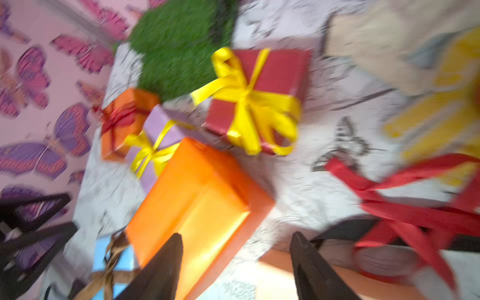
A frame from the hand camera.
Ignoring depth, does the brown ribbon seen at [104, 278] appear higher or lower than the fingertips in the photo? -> lower
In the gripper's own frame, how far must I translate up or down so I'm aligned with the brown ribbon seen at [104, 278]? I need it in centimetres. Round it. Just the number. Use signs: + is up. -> -25
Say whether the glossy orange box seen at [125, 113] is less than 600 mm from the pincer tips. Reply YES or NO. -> YES
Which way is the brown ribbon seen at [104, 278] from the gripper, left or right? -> left
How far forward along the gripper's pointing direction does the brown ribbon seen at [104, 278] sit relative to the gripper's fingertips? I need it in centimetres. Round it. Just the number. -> 11
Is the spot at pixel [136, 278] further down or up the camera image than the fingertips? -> down
